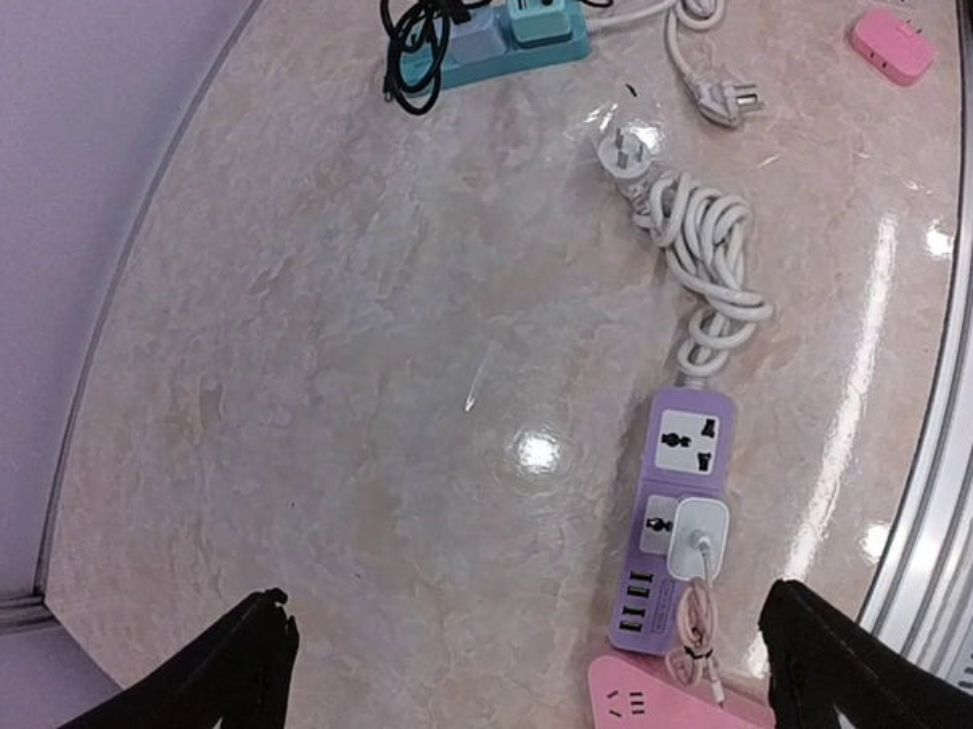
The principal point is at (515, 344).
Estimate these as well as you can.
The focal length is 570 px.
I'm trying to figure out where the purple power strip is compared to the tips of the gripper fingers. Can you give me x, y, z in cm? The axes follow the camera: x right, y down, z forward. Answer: (9.4, 1.8, 21.5)
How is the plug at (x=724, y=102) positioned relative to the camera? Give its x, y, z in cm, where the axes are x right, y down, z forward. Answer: (14.2, -16.5, 34.8)
